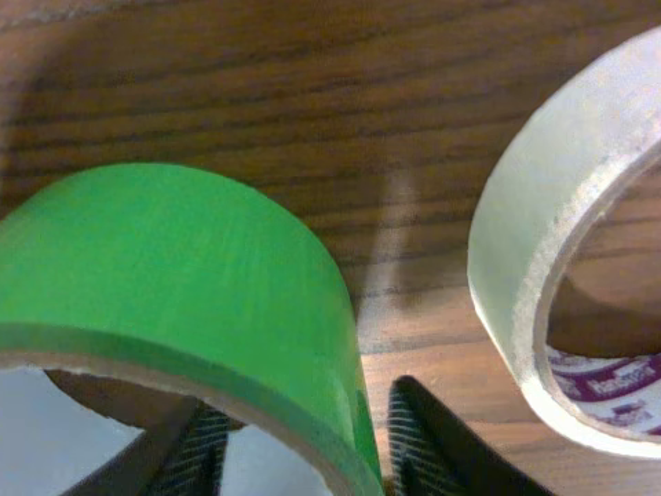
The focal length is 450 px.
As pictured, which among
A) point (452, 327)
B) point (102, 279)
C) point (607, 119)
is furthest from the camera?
point (452, 327)

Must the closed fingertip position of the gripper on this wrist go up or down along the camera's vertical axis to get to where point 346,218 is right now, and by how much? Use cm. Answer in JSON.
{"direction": "up", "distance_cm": 4.1}

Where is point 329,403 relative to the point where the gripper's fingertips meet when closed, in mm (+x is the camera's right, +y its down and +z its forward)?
(5, -14, -37)

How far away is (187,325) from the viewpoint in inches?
1.95

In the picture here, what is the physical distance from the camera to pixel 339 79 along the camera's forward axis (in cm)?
8.3

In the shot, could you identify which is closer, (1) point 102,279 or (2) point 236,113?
(1) point 102,279

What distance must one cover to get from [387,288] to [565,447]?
85mm

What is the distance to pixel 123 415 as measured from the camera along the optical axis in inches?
4.79

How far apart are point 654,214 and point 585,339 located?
36 mm

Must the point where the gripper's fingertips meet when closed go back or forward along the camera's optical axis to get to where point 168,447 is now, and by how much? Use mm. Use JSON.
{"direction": "back", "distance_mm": 33}

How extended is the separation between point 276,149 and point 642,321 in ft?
0.34

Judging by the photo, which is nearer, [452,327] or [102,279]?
[102,279]

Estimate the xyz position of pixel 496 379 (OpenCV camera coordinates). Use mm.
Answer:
(45, 36, 124)

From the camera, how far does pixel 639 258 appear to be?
10.7 cm

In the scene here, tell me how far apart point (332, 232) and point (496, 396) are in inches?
2.78

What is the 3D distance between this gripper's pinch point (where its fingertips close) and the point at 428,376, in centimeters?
4.2

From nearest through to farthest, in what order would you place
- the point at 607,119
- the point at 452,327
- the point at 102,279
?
the point at 102,279 → the point at 607,119 → the point at 452,327

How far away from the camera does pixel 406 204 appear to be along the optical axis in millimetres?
97

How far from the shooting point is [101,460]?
113 mm

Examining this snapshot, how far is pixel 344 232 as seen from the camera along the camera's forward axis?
0.10 meters

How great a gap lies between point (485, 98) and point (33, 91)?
0.280ft

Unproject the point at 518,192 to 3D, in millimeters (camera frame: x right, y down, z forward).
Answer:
(35, -10, 85)

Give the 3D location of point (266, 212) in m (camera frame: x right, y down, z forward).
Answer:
(-0.012, -0.007, 0.085)

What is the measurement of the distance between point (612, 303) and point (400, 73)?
0.260 feet

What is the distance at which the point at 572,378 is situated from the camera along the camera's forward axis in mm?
112

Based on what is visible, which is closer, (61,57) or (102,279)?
(102,279)

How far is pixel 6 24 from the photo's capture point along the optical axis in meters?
0.07
